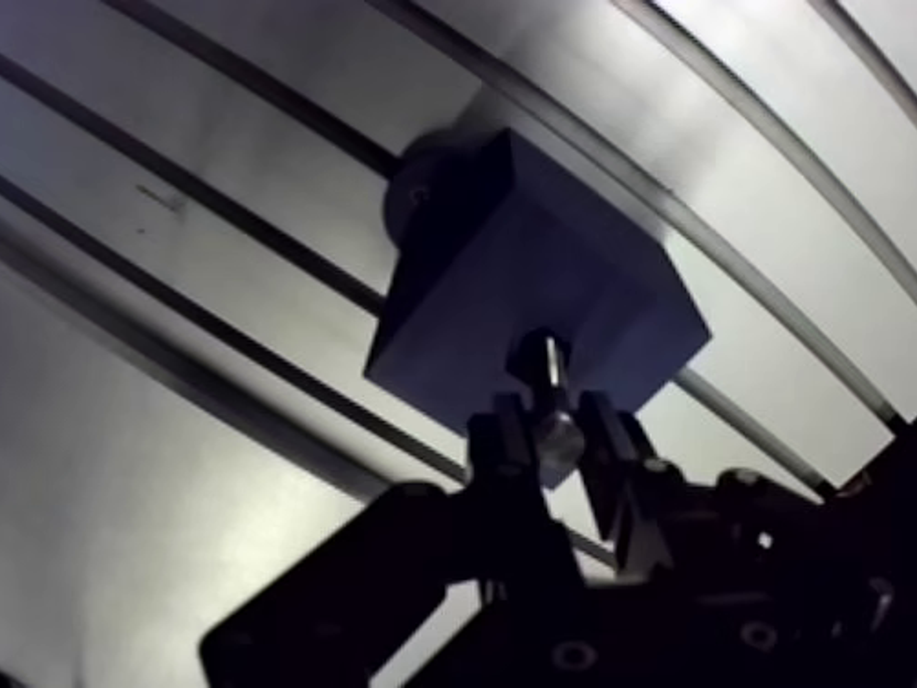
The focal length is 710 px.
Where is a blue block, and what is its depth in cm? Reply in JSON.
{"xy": [526, 258], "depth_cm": 18.6}
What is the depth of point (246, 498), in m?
0.321
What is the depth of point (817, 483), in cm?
31.6
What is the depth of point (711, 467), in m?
0.304
